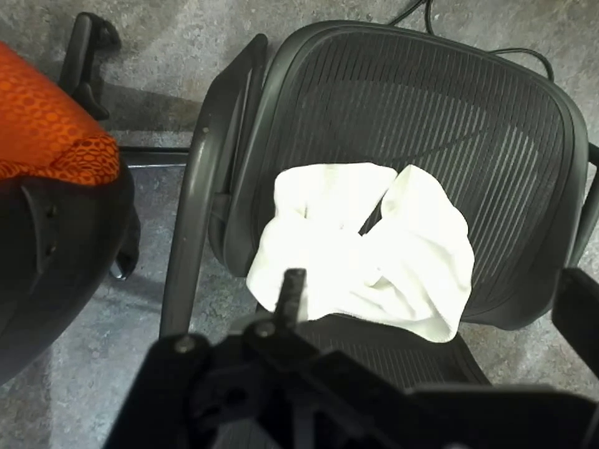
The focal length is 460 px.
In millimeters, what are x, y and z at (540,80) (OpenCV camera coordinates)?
(352, -212, 644)

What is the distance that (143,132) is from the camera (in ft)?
3.764

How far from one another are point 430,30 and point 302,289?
104.1 centimetres

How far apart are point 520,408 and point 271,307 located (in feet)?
2.017

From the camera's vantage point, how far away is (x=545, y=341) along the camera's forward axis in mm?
1195

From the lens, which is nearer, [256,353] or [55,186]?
[256,353]

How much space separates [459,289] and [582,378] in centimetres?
85.3

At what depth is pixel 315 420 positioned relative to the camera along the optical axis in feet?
0.318

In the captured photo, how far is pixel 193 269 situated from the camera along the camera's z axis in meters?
0.502

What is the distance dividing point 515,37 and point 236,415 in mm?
1143

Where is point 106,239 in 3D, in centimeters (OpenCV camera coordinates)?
(-26.3, 2.0, 65.4)

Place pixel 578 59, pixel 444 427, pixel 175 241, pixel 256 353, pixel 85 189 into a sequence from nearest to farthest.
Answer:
pixel 444 427 → pixel 256 353 → pixel 175 241 → pixel 85 189 → pixel 578 59

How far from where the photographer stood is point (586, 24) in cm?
100.3

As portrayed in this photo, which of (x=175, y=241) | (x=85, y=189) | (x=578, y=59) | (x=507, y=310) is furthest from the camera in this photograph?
(x=578, y=59)

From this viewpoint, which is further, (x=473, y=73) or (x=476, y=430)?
(x=473, y=73)

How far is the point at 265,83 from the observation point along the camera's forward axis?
62.0cm

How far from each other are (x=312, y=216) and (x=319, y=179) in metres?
0.055

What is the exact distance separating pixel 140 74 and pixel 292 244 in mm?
689

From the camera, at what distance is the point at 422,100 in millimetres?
652

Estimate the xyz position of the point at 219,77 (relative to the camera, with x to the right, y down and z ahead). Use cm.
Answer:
(-8.9, -16.5, 52.6)

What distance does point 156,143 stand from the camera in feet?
3.788

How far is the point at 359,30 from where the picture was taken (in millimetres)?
638
